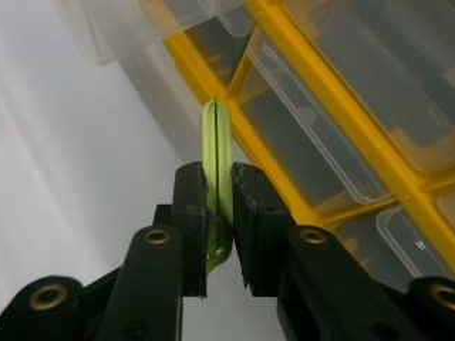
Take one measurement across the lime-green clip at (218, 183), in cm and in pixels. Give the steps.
Real size ≈ 4.6 cm
Edges: (214, 100), (222, 261)
Size in pixels = √((222 - 214)² + (261 - 100)²) = 161 px
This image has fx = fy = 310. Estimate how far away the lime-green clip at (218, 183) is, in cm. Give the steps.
Depth = focal length × real size / size in pixels = 310 × 4.6 / 161 = 8.9 cm
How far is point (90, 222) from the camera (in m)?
0.23
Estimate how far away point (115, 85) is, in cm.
27.6
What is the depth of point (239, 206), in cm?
8.4
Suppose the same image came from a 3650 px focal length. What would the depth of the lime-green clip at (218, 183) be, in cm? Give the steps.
Depth = focal length × real size / size in pixels = 3650 × 4.6 / 161 = 104.3 cm
